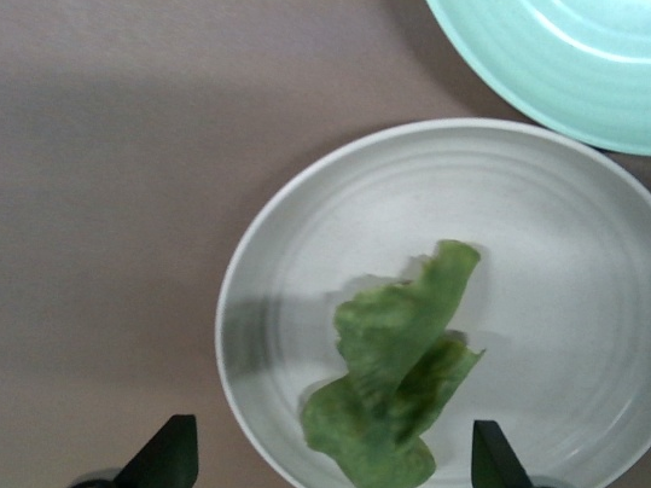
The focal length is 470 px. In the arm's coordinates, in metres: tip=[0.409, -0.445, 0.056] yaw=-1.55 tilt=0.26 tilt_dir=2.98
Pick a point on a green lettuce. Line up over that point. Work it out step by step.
Green lettuce: at (365, 419)
Spot straight below the gripper: (348, 355)
Error right in the picture ≈ 0.010 m
Error up in the picture ≈ -0.010 m
Picture right, in the arm's axes = (cos(yaw), sin(yaw)) = (cos(-1.55), sin(-1.55)) = (0.021, -1.000)
Picture up, in the arm's axes = (-sin(yaw), cos(yaw)) = (1.000, 0.021)
Move = error right · picture right + error up · picture up = 0.010 · (0.021, -1.000) + (-0.010) · (1.000, 0.021) = (-0.010, -0.010) m
Goal = tip + move = (0.409, -0.445) + (-0.010, -0.010) = (0.399, -0.455) m
Distance to move = √((-0.010)² + (-0.010)²) = 0.014 m
Lined up already (within 0.02 m)? 0.014 < 0.02, so yes
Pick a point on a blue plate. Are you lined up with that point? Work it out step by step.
Blue plate: at (625, 61)
Spot straight below the gripper: (348, 355)
Error right in the picture ≈ 0.104 m
Error up in the picture ≈ 0.124 m
Picture right, in the arm's axes = (cos(yaw), sin(yaw)) = (cos(-1.55), sin(-1.55)) = (0.021, -1.000)
Picture up, in the arm's axes = (-sin(yaw), cos(yaw)) = (1.000, 0.021)
Move = error right · picture right + error up · picture up = 0.104 · (0.021, -1.000) + 0.124 · (1.000, 0.021) = (0.126, -0.101) m
Goal = tip + move = (0.409, -0.445) + (0.126, -0.101) = (0.535, -0.546) m
Distance to move = √(0.126² + (-0.101)²) = 0.161 m
Lined up (within 0.02 m)? 0.161 ≥ 0.02, so no
